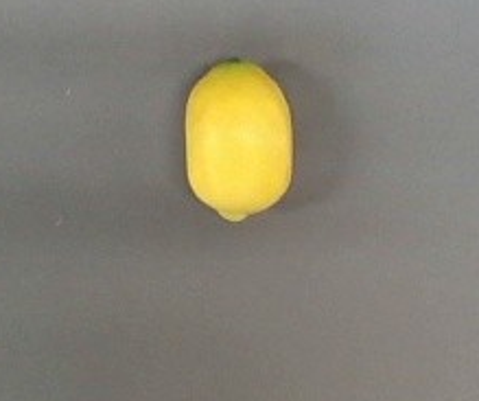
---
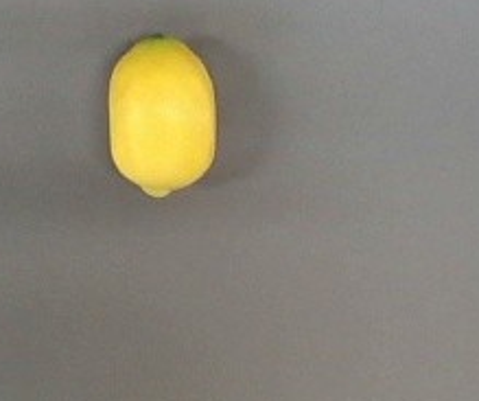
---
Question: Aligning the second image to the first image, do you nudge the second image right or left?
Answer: right

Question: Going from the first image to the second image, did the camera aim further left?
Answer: no

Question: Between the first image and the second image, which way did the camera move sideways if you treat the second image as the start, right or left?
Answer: left

